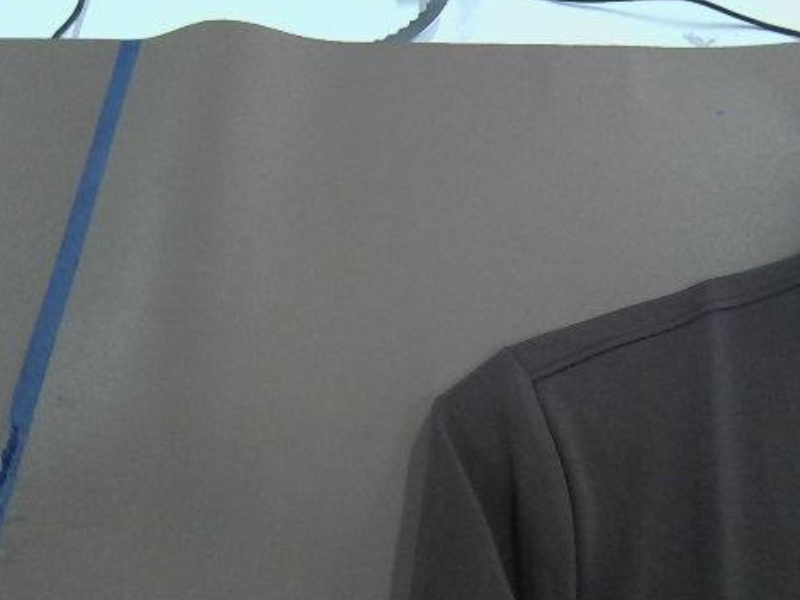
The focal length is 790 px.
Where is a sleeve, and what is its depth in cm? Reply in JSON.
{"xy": [498, 539], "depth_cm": 27.8}
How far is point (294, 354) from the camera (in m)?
0.311
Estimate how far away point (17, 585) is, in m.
0.274
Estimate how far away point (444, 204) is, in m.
0.342
